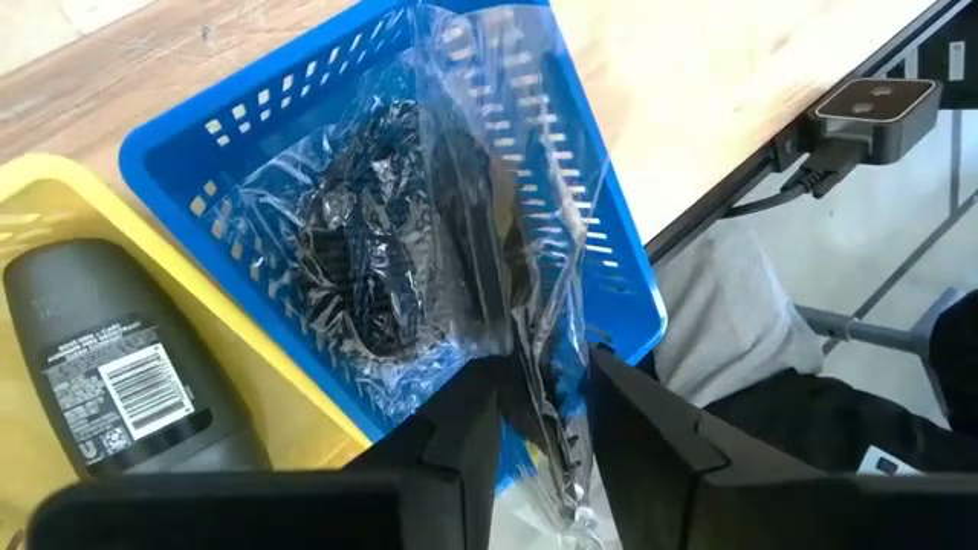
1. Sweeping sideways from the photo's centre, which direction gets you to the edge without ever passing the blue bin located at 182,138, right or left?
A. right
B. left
A
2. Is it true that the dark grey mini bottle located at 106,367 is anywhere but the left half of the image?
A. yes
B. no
B
